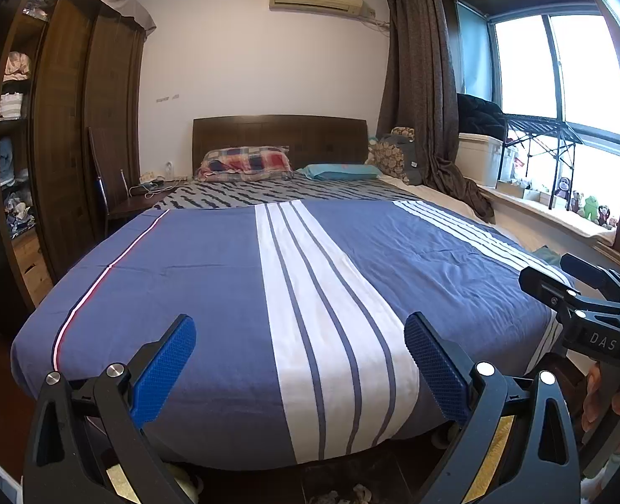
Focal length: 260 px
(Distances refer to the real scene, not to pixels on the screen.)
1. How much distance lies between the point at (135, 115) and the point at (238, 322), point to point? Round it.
My estimate is 88 inches.
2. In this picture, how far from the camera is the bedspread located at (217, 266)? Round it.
I'd say 21 inches.
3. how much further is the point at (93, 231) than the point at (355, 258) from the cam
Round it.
Depth difference is 25 inches.
